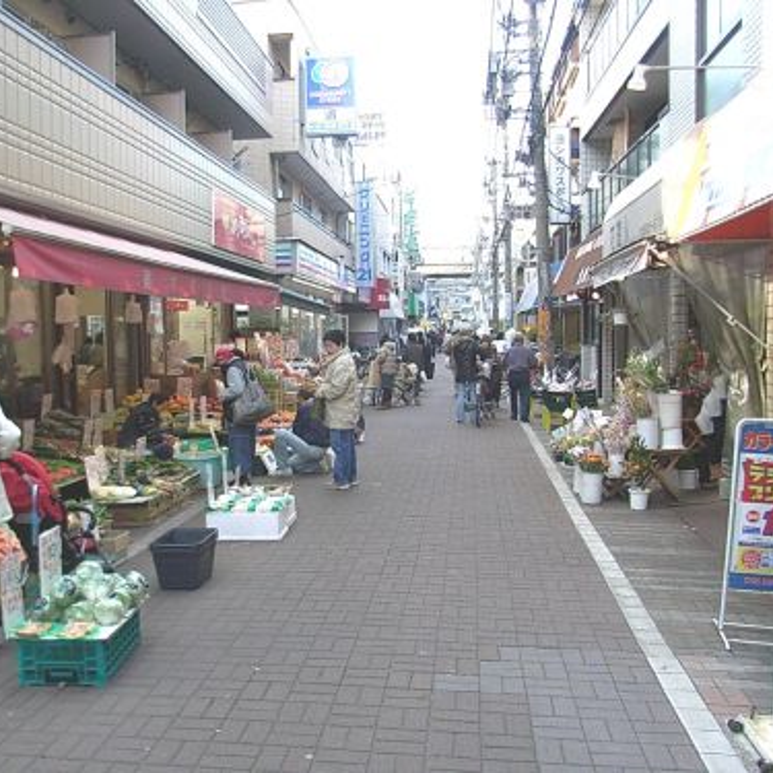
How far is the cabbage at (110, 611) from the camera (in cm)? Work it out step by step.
Endpoints: (93, 611), (127, 611)
Real size ≈ 20.3 cm
Size in pixels = 127 - 93 = 34 px
Focal length ≈ 850 px
Depth = focal length * real size / size in pixels = 850 * 20.3 / 34 = 507.5 cm
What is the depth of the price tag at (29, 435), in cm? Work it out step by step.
Endpoints: (28, 418), (28, 452)
Real size ≈ 39.5 cm
Size in pixels = 452 - 418 = 34 px
Depth = focal length * real size / size in pixels = 850 * 39.5 / 34 = 987.5 cm
